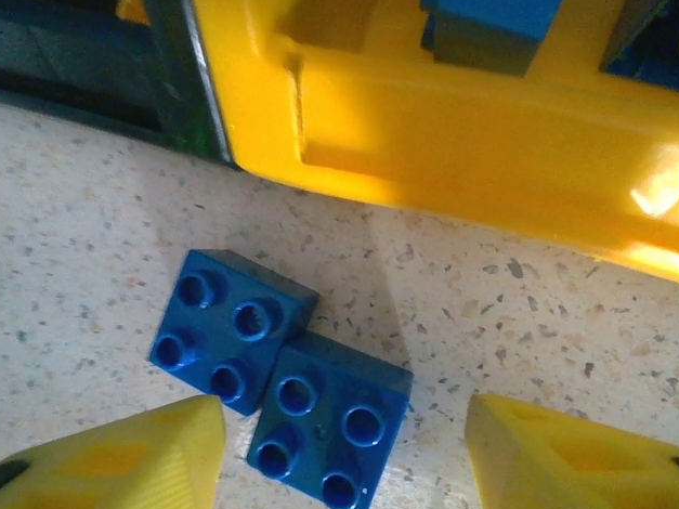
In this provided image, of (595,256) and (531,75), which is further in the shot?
(531,75)

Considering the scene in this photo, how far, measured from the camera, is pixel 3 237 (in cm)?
14.1

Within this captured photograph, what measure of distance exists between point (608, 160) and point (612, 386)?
2.56 inches

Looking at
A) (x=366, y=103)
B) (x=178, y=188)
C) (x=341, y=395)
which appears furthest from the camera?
(x=178, y=188)

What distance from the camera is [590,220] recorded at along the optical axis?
2.68 inches

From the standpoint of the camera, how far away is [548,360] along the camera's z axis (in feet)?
0.339

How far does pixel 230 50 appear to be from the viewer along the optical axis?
0.064 meters

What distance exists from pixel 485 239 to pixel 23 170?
14.7 cm

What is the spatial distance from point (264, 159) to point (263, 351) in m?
0.046

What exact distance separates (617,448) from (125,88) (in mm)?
110

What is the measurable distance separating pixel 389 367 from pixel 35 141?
5.28 inches

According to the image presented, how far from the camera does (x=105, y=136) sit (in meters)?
0.132

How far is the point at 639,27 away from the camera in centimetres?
7.7

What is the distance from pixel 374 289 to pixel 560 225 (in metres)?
0.053

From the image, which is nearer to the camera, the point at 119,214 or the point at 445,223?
the point at 445,223

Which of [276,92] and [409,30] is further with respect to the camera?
[409,30]

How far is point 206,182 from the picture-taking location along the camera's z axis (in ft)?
0.407

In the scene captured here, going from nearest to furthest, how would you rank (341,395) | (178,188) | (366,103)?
(366,103), (341,395), (178,188)

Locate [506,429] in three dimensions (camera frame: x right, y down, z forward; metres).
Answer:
(0.029, 0.031, 0.073)

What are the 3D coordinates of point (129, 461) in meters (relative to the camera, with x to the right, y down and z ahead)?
(-0.035, 0.035, 0.070)

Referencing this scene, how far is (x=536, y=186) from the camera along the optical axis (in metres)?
0.068

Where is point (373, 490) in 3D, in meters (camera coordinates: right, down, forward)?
(0.008, 0.053, 0.095)

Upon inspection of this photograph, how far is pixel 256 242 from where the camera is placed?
0.396ft
